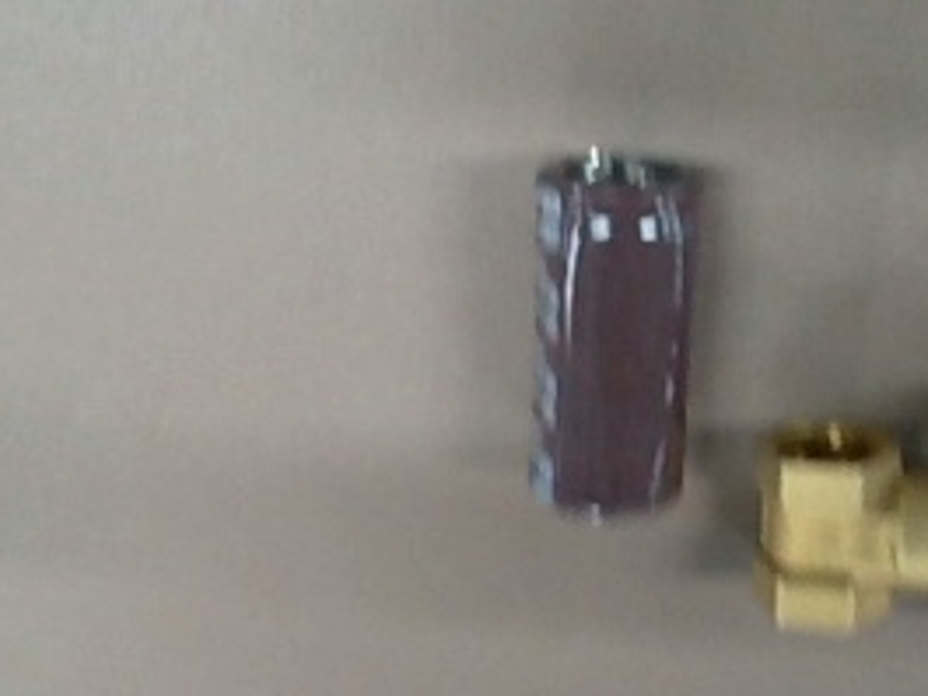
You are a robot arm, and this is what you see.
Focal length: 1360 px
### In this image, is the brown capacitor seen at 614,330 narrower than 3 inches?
yes

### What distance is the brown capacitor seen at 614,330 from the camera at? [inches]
9.5

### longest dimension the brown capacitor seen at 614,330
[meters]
0.065

